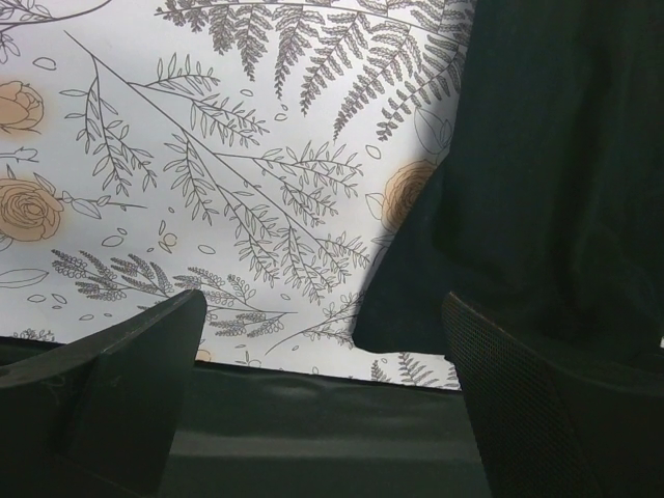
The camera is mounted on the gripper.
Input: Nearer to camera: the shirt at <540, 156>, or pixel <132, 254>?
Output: Pretty sure it's pixel <132, 254>.
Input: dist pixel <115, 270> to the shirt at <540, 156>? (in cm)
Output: About 21.3 cm, straight-line.
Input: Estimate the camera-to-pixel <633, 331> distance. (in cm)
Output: Maybe 26.4 cm.
